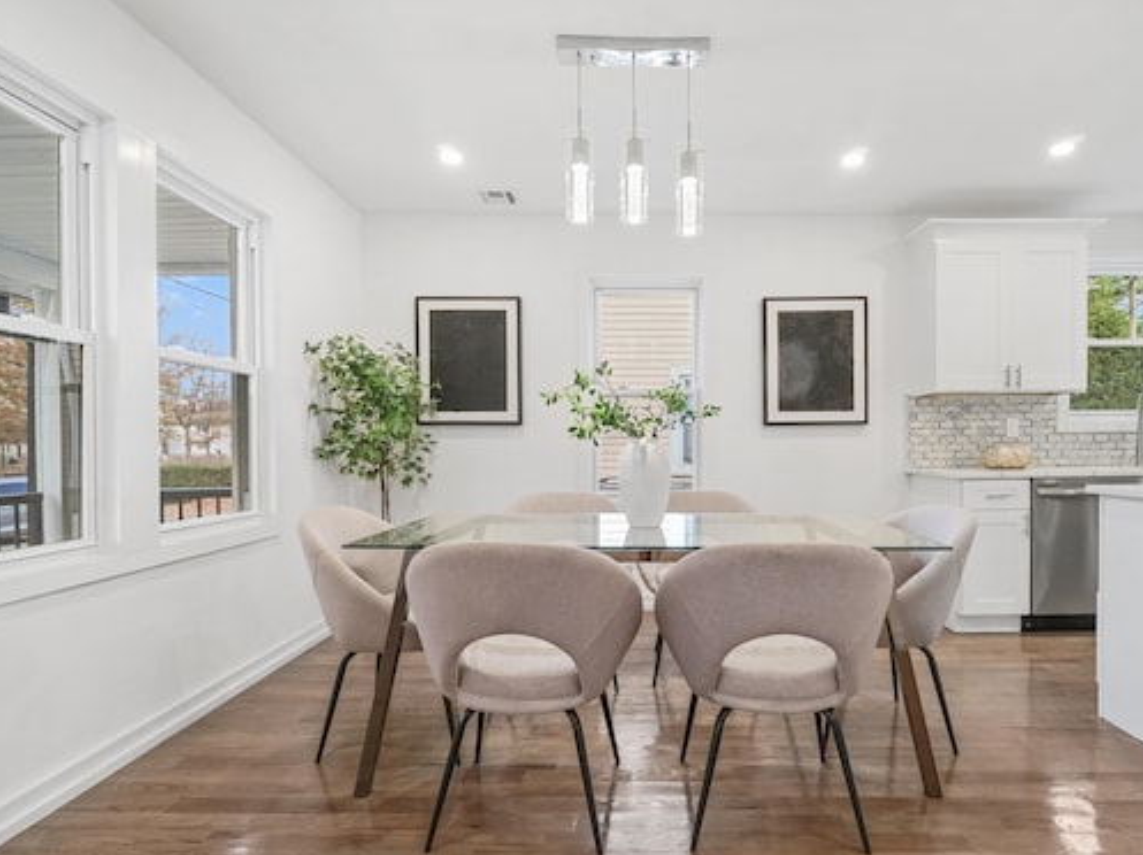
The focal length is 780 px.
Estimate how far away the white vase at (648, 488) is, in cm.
277.9
